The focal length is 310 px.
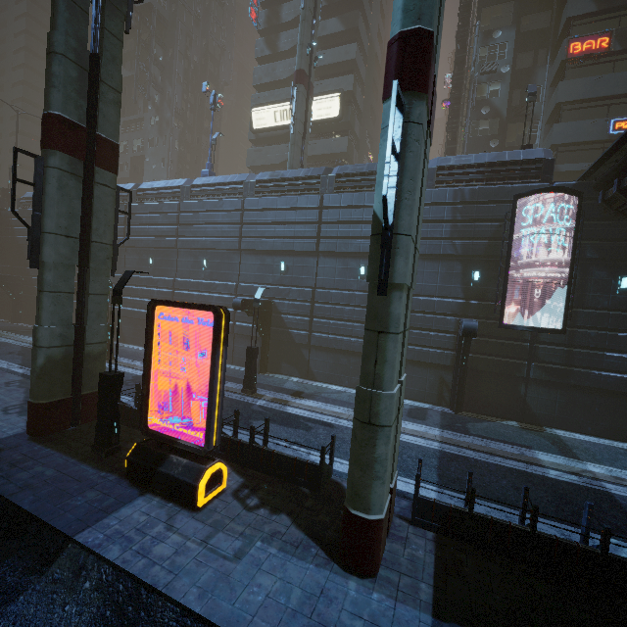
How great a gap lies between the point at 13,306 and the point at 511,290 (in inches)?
1744

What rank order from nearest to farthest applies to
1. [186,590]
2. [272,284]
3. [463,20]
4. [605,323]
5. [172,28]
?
[186,590] → [605,323] → [272,284] → [463,20] → [172,28]

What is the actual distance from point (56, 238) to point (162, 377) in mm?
10204

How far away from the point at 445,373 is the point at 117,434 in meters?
15.4

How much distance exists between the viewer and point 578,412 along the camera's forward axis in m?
15.0

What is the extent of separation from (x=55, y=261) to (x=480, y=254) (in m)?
18.2

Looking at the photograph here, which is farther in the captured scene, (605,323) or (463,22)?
(463,22)

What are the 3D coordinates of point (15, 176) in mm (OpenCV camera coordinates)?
(-8638, -3957, 9078)

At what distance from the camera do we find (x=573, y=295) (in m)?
14.8

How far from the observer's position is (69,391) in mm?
10656

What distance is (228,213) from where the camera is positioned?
2261 centimetres

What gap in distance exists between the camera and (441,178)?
1752cm

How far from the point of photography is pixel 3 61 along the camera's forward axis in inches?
2365

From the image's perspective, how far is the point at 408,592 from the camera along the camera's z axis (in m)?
5.84

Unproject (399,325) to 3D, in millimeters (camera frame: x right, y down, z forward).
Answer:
(1615, 231, 5906)

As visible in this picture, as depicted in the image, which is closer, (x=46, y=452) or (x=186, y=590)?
(x=186, y=590)

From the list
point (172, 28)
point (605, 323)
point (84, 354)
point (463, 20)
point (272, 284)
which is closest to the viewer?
point (84, 354)

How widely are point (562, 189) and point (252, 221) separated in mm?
17311

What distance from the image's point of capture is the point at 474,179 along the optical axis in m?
17.0

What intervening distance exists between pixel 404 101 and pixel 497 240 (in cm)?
1345

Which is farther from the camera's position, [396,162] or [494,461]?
[494,461]

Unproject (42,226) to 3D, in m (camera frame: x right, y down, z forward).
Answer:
(-8.42, -2.70, 9.75)

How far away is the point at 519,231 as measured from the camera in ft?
51.6
